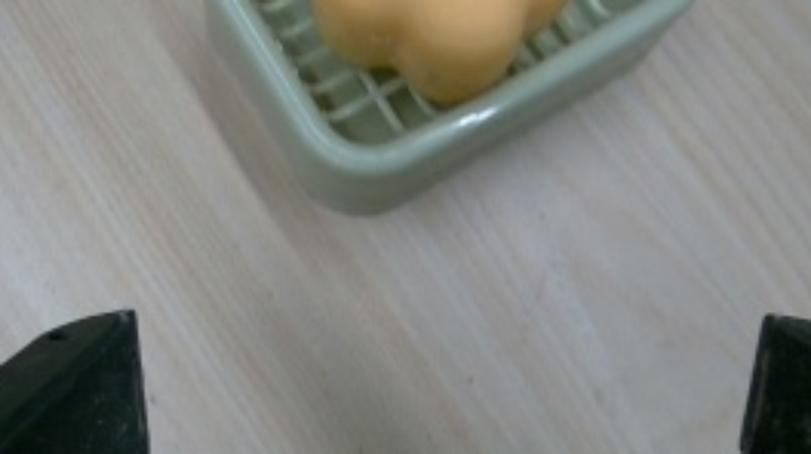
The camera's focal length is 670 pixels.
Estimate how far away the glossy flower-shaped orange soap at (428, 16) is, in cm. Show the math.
Physical span ≈ 5.7 cm
Endpoints: (314, 16), (554, 16)
Span in the image = 554 - 314 = 240 px
Distance = focal length * physical span / span in the image = 670 * 5.7 / 240 = 15.9 cm
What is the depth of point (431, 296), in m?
0.19
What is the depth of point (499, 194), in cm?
19.6
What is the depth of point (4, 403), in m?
0.07
